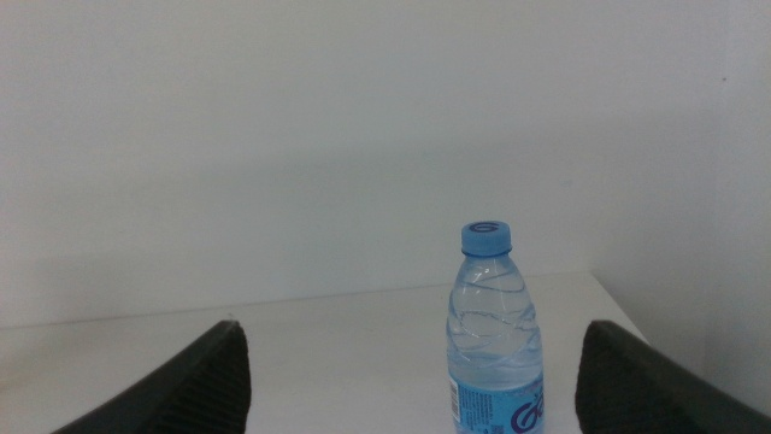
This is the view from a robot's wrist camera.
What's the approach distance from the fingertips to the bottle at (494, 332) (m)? 0.205 metres
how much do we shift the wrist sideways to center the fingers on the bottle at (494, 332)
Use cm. right by 6.5 centimetres
